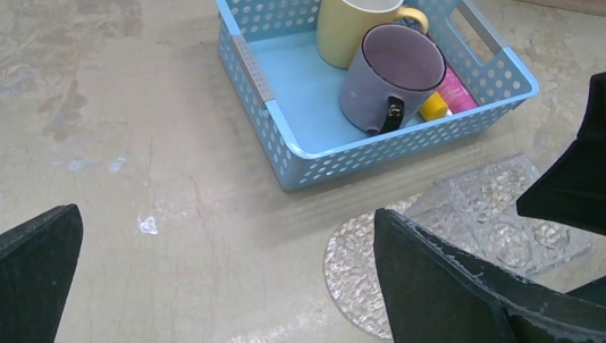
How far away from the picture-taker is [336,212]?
19.29 inches

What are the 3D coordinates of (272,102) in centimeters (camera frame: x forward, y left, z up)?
(42.6, 2.7, 6.0)

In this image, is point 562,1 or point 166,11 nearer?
point 166,11

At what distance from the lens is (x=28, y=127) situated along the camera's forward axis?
44.2cm

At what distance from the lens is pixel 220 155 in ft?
1.59

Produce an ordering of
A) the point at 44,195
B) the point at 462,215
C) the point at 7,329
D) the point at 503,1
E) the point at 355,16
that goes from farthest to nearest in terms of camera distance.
1. the point at 503,1
2. the point at 462,215
3. the point at 355,16
4. the point at 44,195
5. the point at 7,329

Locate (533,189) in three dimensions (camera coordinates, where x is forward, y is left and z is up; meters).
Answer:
(0.367, -0.162, -0.011)

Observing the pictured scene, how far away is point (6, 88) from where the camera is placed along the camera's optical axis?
0.45 meters

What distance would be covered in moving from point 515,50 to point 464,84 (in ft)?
0.47

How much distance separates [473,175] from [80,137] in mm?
415

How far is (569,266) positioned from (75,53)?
0.56m

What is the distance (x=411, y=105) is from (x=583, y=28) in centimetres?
42.8

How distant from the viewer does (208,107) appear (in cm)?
50.8

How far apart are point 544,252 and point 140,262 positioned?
1.321 feet

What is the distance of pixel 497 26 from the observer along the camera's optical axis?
0.70 meters

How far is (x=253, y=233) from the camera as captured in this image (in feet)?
1.50

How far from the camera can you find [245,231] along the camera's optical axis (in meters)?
0.46

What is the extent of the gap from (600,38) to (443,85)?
0.34 metres

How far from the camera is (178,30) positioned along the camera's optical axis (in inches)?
21.58

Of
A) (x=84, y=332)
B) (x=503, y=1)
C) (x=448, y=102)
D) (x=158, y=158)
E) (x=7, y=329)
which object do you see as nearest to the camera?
(x=7, y=329)

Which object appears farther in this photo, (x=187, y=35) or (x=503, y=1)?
(x=503, y=1)

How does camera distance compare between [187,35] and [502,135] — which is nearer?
[187,35]

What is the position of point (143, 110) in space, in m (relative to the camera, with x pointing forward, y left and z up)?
(0.485, 0.164, 0.062)
